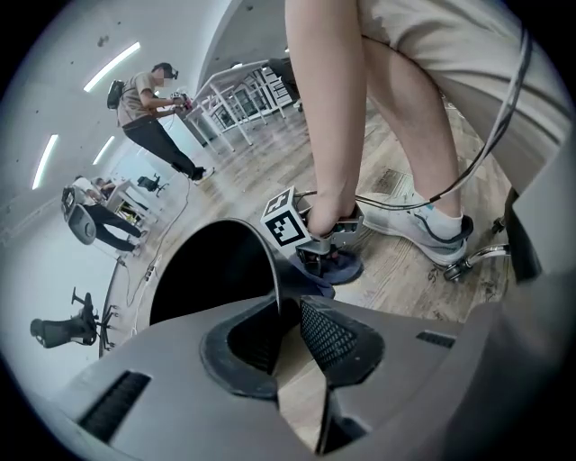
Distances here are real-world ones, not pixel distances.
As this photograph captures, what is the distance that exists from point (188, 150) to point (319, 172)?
5.743m

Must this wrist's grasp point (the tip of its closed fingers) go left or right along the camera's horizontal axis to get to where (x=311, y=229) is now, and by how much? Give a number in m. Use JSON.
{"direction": "right", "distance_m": 0.029}

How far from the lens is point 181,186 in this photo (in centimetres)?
181.6

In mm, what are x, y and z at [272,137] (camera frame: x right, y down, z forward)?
(-165, -891, 1144)

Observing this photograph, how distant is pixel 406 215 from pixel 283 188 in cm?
47.7

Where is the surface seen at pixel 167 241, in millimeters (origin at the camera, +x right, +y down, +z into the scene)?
(-976, 91, 875)

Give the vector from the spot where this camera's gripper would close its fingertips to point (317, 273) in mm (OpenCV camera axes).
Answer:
(52, 39, 171)

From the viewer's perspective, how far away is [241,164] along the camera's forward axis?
102.6 cm

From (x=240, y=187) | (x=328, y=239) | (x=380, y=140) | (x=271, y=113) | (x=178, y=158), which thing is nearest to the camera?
(x=328, y=239)

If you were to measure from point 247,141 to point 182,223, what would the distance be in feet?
4.013

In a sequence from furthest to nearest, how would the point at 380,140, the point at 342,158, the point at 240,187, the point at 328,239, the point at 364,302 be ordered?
the point at 240,187, the point at 380,140, the point at 364,302, the point at 328,239, the point at 342,158

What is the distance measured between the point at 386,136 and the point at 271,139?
968 mm

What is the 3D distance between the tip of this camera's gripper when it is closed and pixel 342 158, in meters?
0.173

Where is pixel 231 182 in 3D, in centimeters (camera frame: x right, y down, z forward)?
(-41.0, -34.2, 89.2)

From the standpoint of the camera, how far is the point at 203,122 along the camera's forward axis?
10.053 feet

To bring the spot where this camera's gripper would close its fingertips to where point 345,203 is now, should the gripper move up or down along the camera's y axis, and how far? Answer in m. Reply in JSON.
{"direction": "up", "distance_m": 0.096}

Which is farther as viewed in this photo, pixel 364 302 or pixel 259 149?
pixel 259 149

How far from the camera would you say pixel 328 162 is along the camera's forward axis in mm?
172

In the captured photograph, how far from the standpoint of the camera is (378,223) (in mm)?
307

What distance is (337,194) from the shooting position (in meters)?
0.191

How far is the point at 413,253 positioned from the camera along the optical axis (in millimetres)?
256

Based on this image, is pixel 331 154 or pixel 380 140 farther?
pixel 380 140

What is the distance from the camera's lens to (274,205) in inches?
9.00

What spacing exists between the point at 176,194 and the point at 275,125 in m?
1.697

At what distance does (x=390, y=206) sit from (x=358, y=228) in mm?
142

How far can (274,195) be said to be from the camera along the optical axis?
59.2 cm
